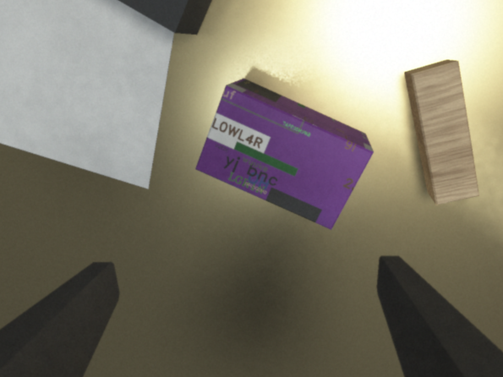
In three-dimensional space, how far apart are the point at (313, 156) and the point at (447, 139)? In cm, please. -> about 7 centimeters
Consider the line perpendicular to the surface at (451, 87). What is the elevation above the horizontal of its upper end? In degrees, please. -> about 90°
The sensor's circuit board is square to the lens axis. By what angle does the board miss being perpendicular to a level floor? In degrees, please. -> about 66°
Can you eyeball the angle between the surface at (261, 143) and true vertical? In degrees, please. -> about 90°
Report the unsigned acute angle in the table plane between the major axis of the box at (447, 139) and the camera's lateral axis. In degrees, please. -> about 72°
